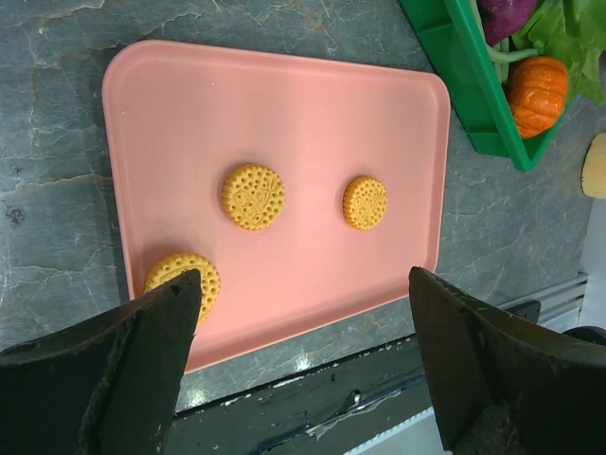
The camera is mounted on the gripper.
nearer item, the pink tray near (x=284, y=95) vs the point at (x=478, y=273) = pink tray near (x=284, y=95)
dist the pink tray near (x=284, y=95) to the point at (x=519, y=404) (m) = 0.25
point-to-point distance the point at (x=478, y=273)–the point at (x=204, y=27) (m) = 0.43
depth at the point at (x=59, y=58) (m) = 0.20
